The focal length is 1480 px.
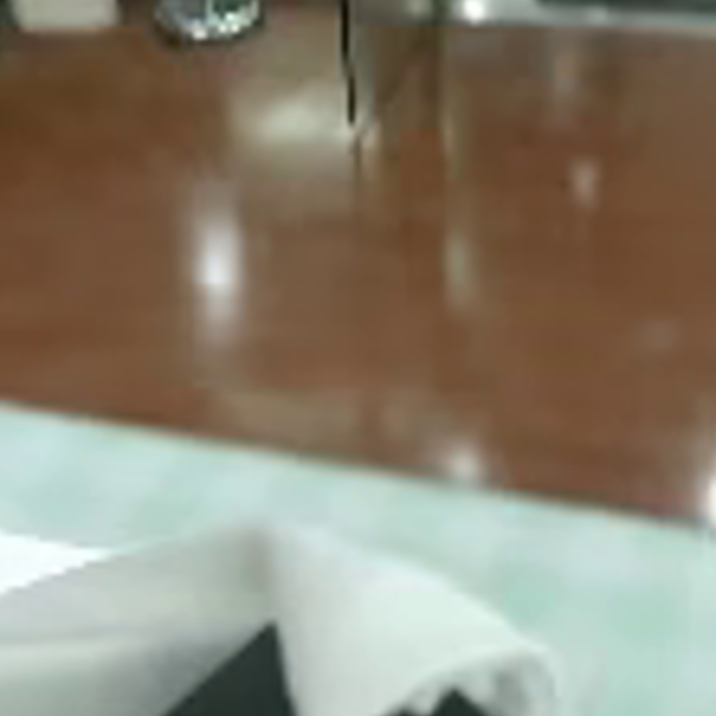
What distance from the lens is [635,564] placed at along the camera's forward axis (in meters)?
0.88

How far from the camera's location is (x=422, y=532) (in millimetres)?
909

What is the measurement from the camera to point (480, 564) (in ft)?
2.91

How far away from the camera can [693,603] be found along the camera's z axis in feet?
2.81

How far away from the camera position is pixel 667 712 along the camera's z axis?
798 mm

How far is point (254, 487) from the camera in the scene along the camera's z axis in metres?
0.95

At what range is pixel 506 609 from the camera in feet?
2.82

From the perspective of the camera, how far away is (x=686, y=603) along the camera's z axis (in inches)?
33.69

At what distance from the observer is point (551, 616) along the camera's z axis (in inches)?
33.56
